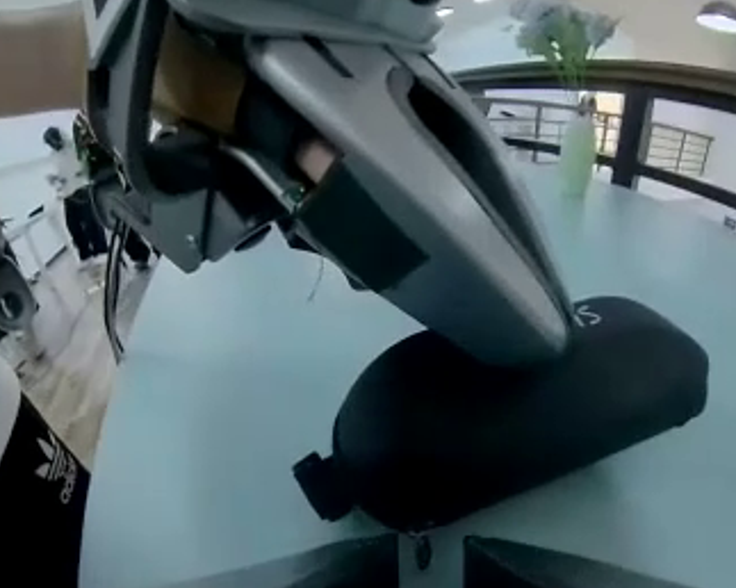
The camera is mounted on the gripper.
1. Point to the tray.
I can't find the tray in this picture.
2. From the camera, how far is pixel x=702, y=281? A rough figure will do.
Maybe 25 centimeters.
